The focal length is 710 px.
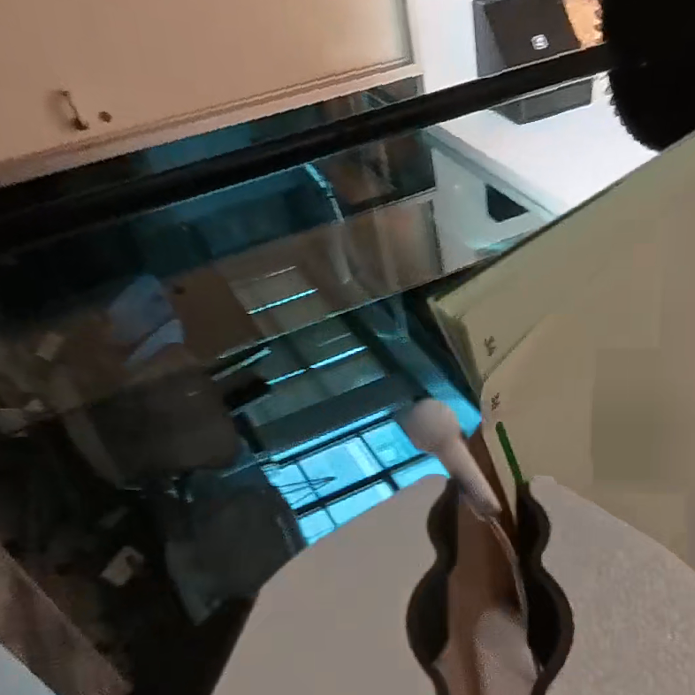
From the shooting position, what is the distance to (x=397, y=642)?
82 millimetres

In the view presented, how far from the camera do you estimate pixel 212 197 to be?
3.858m

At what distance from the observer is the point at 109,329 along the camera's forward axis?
3.592 m

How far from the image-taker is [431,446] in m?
0.140

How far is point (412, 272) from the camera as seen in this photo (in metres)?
4.255

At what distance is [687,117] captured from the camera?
1480 millimetres

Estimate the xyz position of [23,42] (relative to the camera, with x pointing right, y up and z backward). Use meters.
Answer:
(-1.134, 1.039, -3.352)

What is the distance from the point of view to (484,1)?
146.81 inches

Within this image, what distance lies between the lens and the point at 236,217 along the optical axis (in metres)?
3.905

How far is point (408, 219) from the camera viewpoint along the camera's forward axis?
4138 mm
